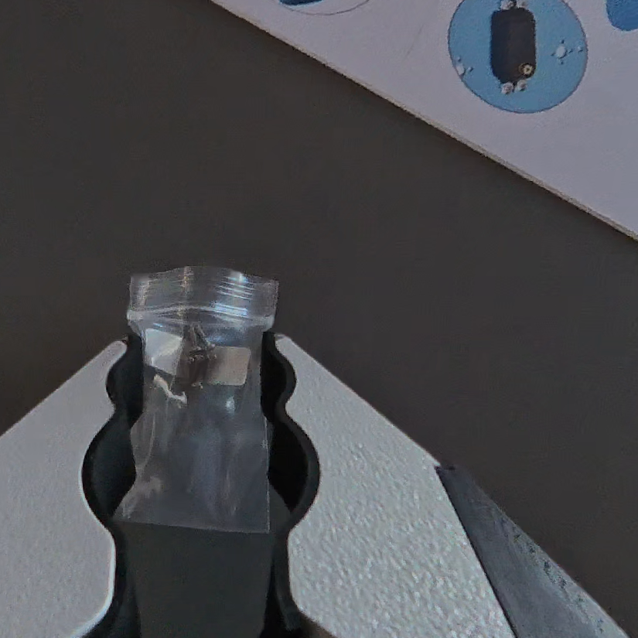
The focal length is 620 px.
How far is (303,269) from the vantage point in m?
0.168

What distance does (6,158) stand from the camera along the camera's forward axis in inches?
6.14

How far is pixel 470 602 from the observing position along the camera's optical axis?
0.243 ft

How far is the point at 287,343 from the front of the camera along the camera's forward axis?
0.128 metres

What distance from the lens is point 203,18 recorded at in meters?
0.179

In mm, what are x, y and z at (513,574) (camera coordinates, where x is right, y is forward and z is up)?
(23, 79, -32)

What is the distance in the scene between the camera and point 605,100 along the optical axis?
20.1 cm

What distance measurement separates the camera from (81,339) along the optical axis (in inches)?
5.88

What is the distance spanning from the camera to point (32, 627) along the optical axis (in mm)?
62

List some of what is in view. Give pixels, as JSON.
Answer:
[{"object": "small clear zip bag", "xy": [196, 424]}]
